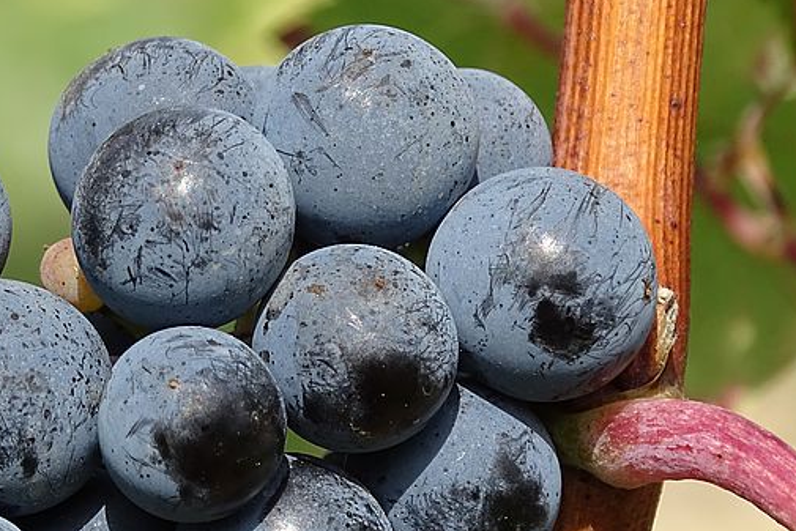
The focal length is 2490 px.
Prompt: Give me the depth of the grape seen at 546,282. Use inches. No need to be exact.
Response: around 6 inches

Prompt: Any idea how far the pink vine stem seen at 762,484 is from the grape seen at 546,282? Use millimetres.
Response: around 19 millimetres

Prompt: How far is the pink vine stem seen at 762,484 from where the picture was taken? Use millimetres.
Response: around 159 millimetres

